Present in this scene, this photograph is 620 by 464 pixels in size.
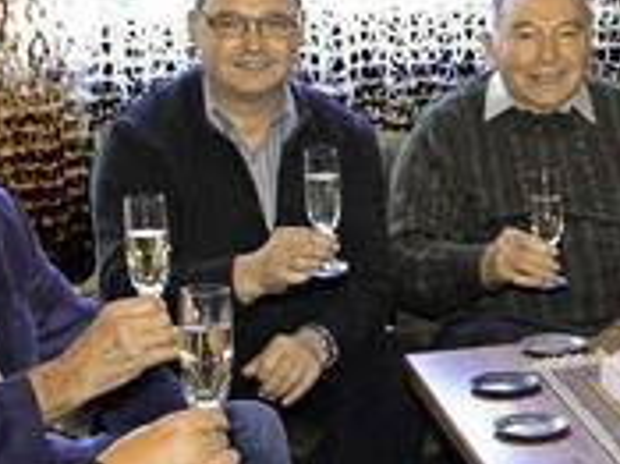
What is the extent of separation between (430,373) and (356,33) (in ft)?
5.19

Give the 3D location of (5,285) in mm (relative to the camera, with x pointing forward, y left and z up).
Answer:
(3487, 426, -76)

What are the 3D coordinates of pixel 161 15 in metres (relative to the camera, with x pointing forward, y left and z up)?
(4.98, 0.30, 0.44)

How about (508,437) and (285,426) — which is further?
(285,426)

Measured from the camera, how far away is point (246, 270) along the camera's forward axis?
393 centimetres

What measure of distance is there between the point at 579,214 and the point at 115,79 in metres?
1.11

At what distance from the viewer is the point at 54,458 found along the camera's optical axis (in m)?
3.34

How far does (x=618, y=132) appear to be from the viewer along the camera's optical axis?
4407 mm

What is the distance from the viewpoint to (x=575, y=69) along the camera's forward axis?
4.35m

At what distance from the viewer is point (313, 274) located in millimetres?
3811

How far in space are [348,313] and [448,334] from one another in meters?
0.19

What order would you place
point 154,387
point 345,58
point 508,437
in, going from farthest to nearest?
point 345,58 > point 154,387 > point 508,437

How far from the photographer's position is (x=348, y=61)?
5.06 m

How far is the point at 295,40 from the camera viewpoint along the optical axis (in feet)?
13.8

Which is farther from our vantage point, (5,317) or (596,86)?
(596,86)

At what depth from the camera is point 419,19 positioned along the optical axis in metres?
5.08

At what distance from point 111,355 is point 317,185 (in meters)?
0.72

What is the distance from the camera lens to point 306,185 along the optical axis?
389cm

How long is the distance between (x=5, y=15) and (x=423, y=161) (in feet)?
3.15

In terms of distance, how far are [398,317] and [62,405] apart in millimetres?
1449

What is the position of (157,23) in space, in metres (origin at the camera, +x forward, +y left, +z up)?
(4.98, 0.30, 0.42)

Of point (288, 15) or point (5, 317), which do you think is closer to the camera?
point (5, 317)

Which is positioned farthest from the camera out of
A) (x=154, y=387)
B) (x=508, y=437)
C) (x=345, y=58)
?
(x=345, y=58)
